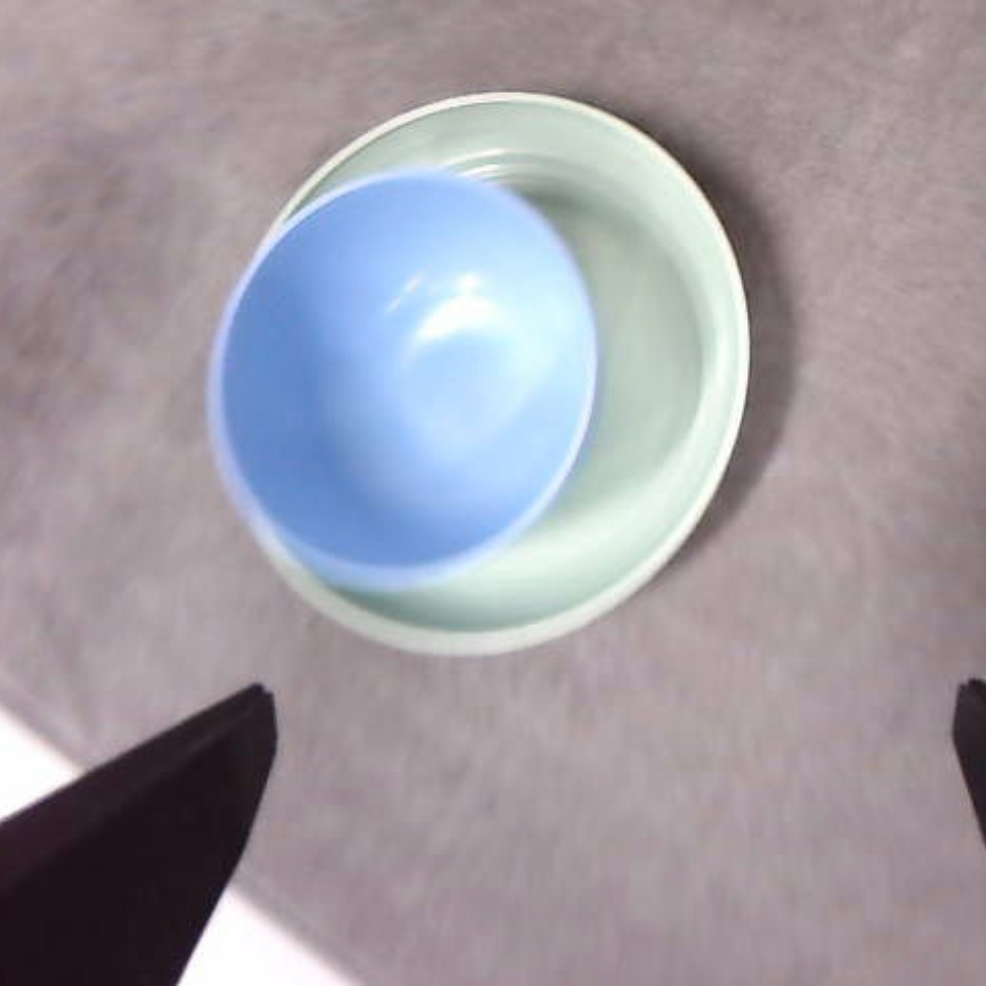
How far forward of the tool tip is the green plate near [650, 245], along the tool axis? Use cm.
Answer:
22.9 cm
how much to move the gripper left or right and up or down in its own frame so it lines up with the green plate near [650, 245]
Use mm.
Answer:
12 mm right, then 35 mm up
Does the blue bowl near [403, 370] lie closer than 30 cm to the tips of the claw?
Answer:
yep
